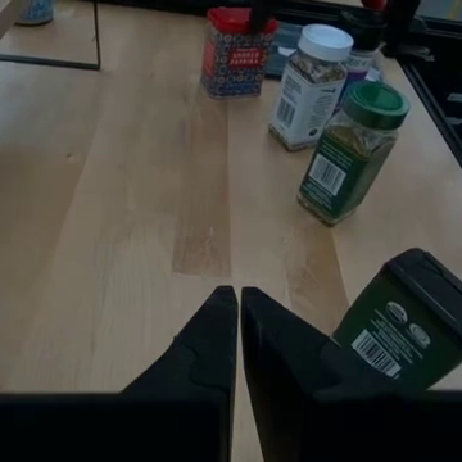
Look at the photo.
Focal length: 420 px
Q1. For a person standing where the camera is and facing the same way, which hand, right or left, is farther from the white-capped jar located at (315, 76)?
A1. left

Q2. Should a planner that only sees the left half of the picture be able to grasp the green-lidded jar located at (359, 135)?
A2. no

Q3. With pixel columns counted from the left edge, is the centre column minus the white-capped jar located at (315, 76)'s column negative or positive?
A3. negative

